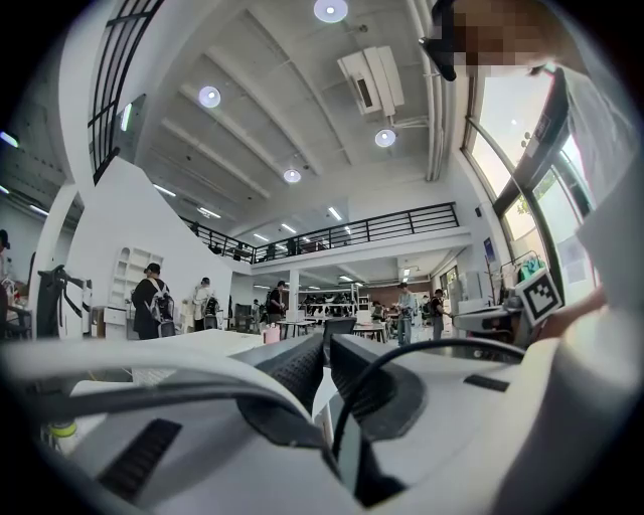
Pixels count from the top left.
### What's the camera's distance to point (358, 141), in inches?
About 169.5 in

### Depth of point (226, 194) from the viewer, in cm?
About 617.5 cm

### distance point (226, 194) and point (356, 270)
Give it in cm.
About 698.9 cm

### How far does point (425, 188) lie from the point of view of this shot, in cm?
About 416.7 cm

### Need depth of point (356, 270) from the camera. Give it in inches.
About 253.8 in

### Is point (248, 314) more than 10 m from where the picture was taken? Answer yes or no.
No

